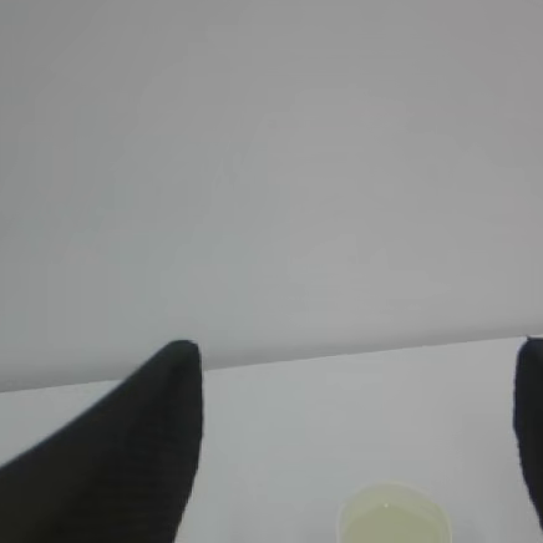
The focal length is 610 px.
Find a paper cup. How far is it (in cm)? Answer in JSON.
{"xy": [395, 514], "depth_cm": 35.9}
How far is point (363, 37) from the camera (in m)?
0.505
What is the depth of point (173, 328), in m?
0.595
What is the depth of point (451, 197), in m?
0.599
